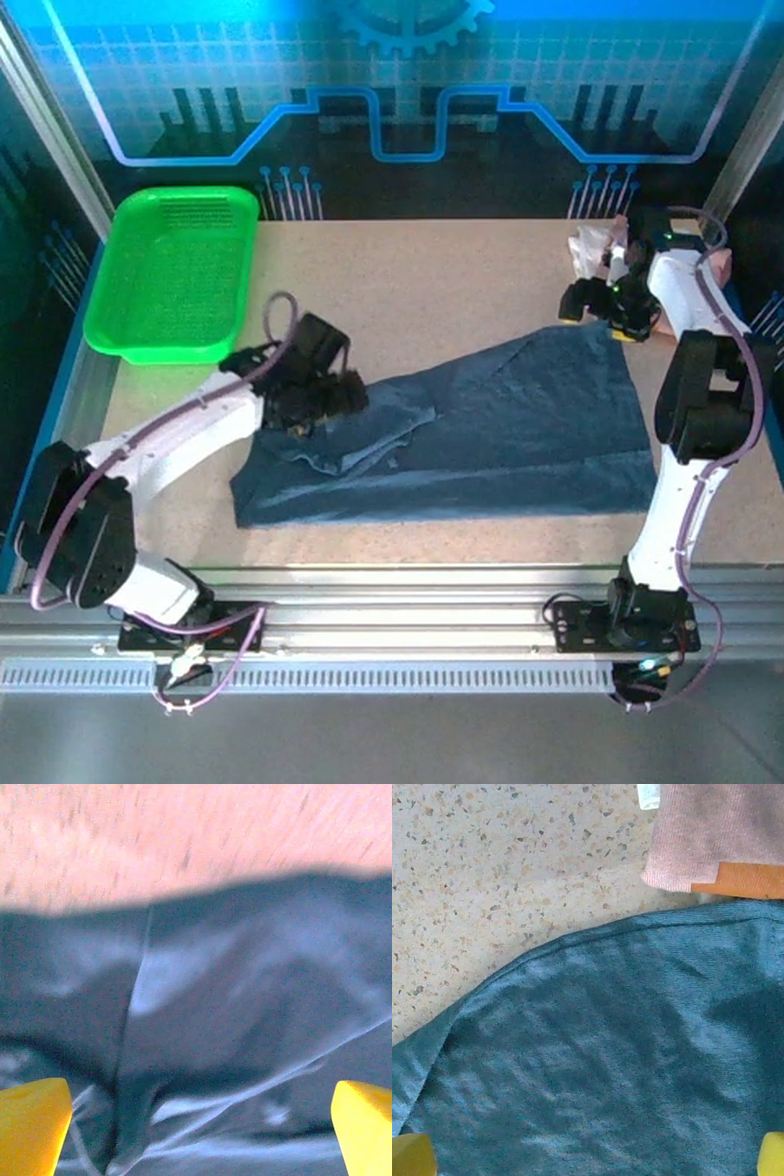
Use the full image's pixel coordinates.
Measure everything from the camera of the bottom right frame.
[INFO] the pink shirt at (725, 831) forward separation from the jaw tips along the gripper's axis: 0.041 metres
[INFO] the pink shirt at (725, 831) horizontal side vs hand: right
